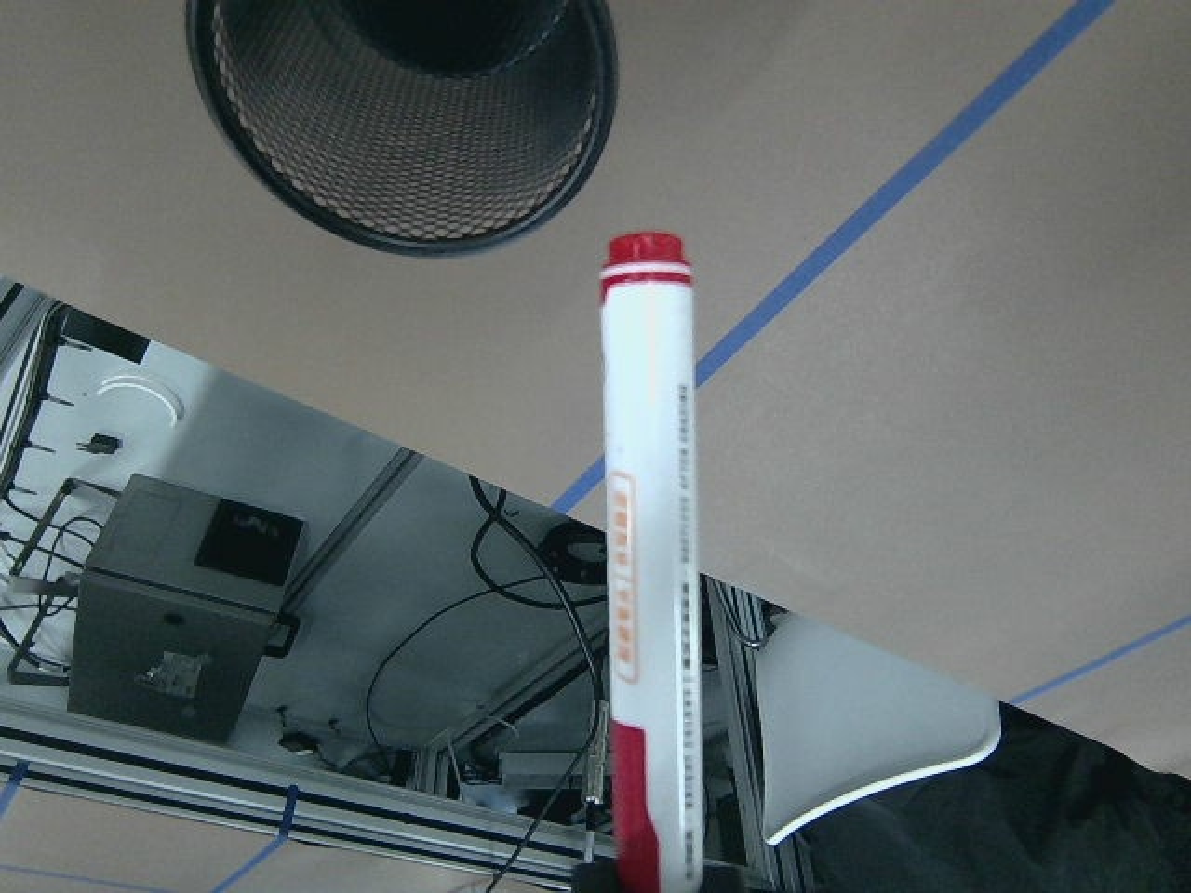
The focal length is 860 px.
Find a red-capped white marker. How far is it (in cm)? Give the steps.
Location: (646, 274)
Endpoints: (609, 564), (696, 562)
Size in the image = √((696 - 609)² + (564 - 562)²) = 87 px
True size ≈ 1.4 cm
Distance = focal length × true size / size in the image = 860 × 1.4 / 87 = 13.8 cm
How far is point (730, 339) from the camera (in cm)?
37.5
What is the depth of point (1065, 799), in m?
0.942
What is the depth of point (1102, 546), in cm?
49.6
